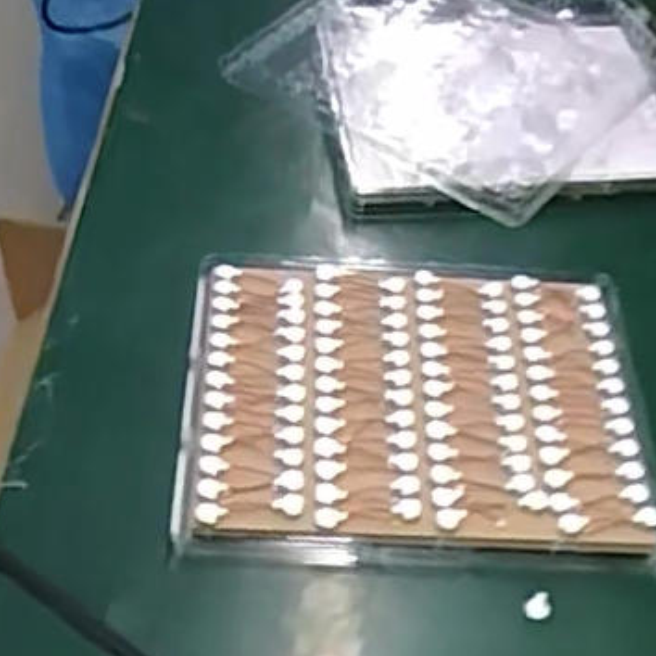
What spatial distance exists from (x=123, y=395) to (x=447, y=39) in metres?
0.320

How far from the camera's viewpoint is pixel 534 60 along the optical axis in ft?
2.172

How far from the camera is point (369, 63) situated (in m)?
0.652

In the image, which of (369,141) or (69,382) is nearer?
(69,382)

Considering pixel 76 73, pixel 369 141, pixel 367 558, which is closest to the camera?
pixel 367 558

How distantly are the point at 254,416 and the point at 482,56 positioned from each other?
0.307 meters

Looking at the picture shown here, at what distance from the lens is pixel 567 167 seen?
0.601 metres

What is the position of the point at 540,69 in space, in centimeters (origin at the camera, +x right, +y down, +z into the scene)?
(13.0, -15.9, 65.6)

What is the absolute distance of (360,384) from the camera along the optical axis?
49.5 centimetres

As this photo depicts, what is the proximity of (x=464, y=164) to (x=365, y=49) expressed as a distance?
12.3 centimetres

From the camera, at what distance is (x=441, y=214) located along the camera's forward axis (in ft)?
2.002

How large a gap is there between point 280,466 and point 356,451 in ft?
0.117

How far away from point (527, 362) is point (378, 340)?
73mm

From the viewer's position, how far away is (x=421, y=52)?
25.95 inches

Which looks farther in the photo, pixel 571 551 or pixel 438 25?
pixel 438 25

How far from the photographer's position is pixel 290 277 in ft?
1.764

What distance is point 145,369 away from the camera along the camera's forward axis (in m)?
0.515

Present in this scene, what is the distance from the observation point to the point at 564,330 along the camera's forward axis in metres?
0.529

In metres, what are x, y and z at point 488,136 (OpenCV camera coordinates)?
(0.093, -0.111, 0.616)

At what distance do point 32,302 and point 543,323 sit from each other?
0.847 m

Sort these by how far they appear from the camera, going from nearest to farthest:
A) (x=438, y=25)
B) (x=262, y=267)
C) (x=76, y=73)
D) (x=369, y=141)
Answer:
(x=262, y=267)
(x=369, y=141)
(x=438, y=25)
(x=76, y=73)

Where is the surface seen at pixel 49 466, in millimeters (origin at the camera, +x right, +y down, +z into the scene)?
(-127, 63, 478)

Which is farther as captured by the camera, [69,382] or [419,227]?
[419,227]
